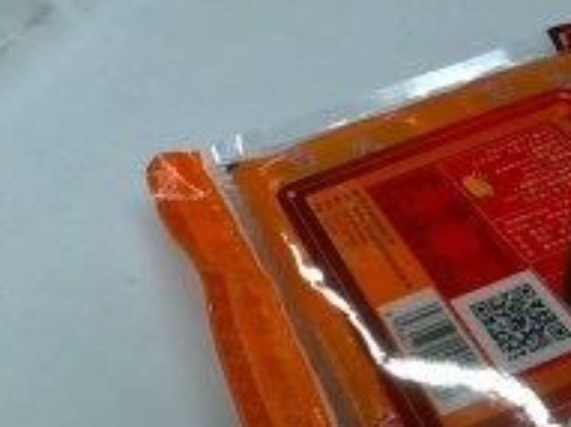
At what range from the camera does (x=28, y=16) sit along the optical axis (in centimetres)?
36.3

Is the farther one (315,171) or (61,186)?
(61,186)

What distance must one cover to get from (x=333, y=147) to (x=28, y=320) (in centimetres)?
12.5

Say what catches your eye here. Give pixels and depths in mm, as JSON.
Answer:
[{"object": "orange packet", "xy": [494, 291], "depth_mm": 189}]

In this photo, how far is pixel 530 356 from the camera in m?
0.176

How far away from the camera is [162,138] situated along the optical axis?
0.930ft

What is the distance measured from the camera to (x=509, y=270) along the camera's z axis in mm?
192

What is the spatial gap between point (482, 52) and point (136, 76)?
165 millimetres

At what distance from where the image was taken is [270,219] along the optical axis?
0.218m

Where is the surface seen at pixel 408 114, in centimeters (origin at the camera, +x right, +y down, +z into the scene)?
(4.4, -3.6, 24.2)

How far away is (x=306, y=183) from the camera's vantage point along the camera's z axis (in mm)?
224

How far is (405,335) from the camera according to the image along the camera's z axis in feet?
0.604

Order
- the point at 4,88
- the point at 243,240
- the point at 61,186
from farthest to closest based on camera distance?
the point at 4,88 > the point at 61,186 > the point at 243,240

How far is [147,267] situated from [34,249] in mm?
50

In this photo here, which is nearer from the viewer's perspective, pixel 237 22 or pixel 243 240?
pixel 243 240

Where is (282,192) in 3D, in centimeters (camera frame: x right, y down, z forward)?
(-0.1, -0.7, 22.3)

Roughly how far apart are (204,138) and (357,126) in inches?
2.84

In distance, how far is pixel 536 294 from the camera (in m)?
0.187
